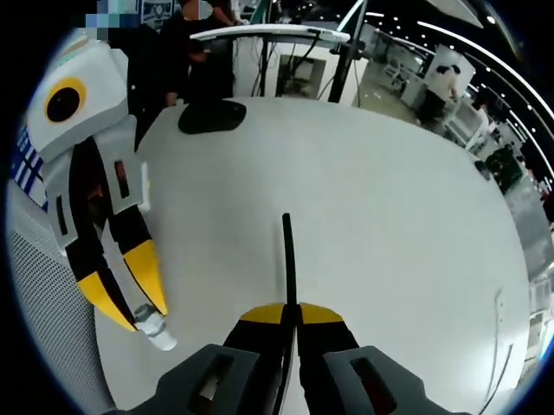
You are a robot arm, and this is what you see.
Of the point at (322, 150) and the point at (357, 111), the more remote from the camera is the point at (357, 111).
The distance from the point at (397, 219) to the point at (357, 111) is 25 cm.
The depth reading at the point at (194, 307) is 12 cm.
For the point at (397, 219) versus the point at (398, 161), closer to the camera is the point at (397, 219).
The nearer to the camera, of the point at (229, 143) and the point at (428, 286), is the point at (428, 286).
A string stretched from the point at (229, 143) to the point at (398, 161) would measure 25 cm.
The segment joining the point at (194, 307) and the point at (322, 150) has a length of 22 cm.
